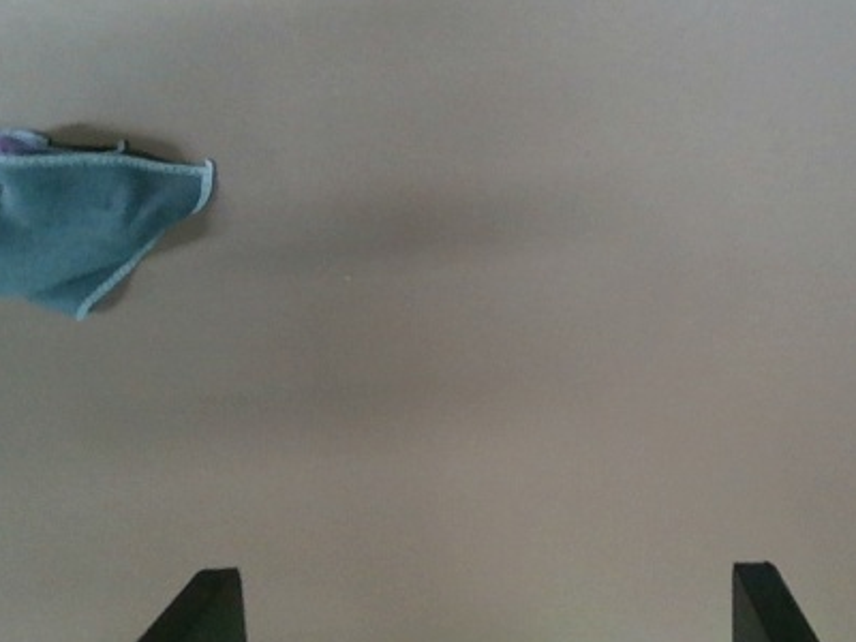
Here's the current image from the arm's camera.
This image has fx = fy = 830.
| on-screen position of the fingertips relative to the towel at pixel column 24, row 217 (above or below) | below |
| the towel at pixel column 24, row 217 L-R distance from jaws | left 0.275 meters |
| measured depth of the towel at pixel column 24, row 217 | 0.454 meters |
